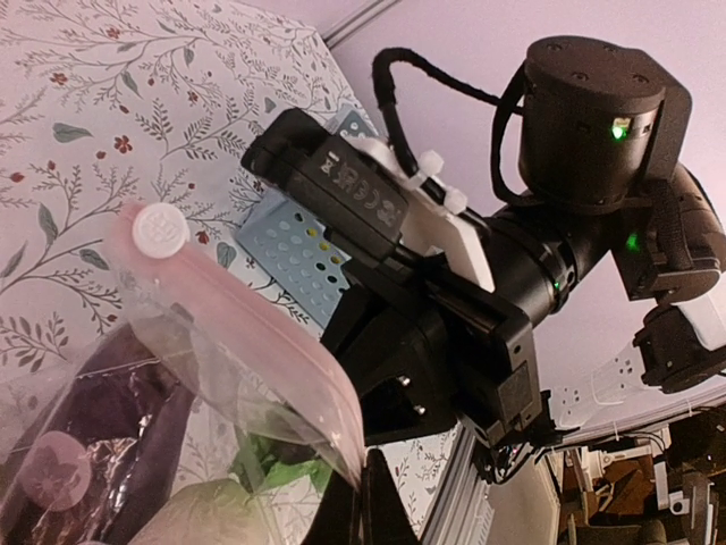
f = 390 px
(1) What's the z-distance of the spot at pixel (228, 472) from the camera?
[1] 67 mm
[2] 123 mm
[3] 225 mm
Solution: 3
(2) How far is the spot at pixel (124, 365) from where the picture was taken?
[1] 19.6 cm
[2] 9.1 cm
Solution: 1
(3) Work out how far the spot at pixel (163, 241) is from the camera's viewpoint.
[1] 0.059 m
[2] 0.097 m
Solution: 2
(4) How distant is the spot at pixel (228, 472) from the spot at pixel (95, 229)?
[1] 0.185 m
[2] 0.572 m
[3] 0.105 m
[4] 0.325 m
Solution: 1
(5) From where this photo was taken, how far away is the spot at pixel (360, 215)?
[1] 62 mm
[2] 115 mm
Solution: 2
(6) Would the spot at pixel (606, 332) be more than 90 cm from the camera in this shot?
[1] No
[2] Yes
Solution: 1
